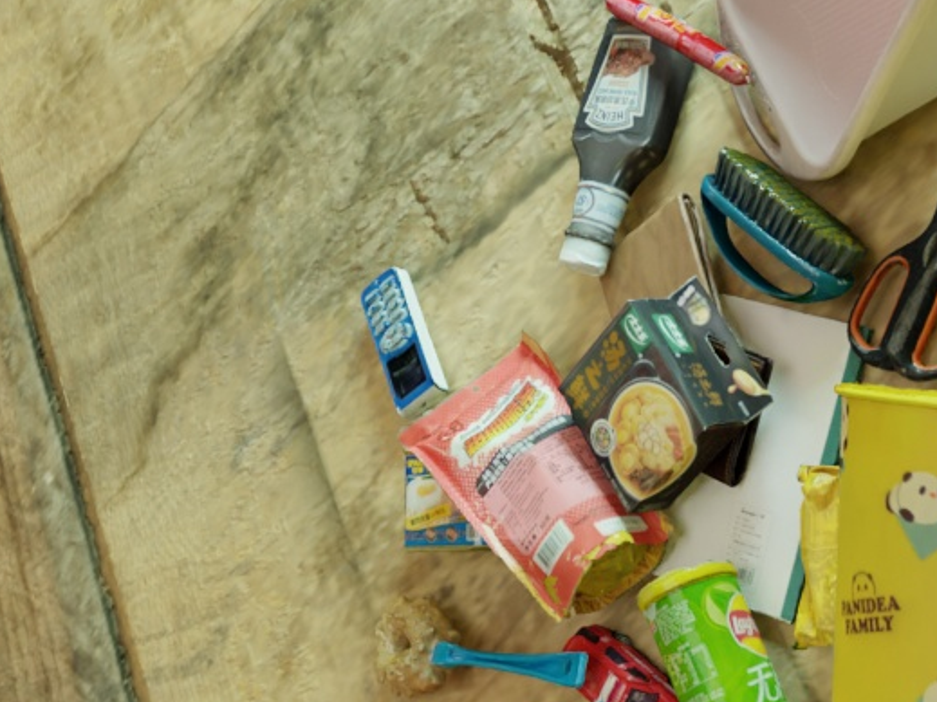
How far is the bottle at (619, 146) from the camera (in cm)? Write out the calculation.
Opposite edges: (654, 36), (581, 272)
True size ≈ 18.3 cm
Size in the image = √((654 − 581)² + (272 − 36)²) = 247 px
Focal length ≈ 1660 px
Distance = focal length × true size ÷ size in the image = 1660 × 18.3 ÷ 247 = 123.0 cm
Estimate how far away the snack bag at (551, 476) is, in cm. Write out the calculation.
Opposite edges: (459, 388), (619, 598)
True size ≈ 19.3 cm
Size in the image = √((619 − 459)² + (598 − 388)²) = 264 px
Distance = focal length × true size ÷ size in the image = 1660 × 19.3 ÷ 264 = 121.4 cm
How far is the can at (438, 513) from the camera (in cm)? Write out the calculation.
Opposite edges: (411, 454), (411, 550)
True size ≈ 7.5 cm
Size in the image = 550 − 454 = 96 px
Distance = focal length × true size ÷ size in the image = 1660 × 7.5 ÷ 96 = 129.7 cm
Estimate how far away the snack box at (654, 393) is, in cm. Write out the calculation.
Opposite edges: (614, 317), (713, 464)
True size ≈ 12.3 cm
Size in the image = √((713 − 614)² + (464 − 317)²) = 177 px
Distance = focal length × true size ÷ size in the image = 1660 × 12.3 ÷ 177 = 115.4 cm
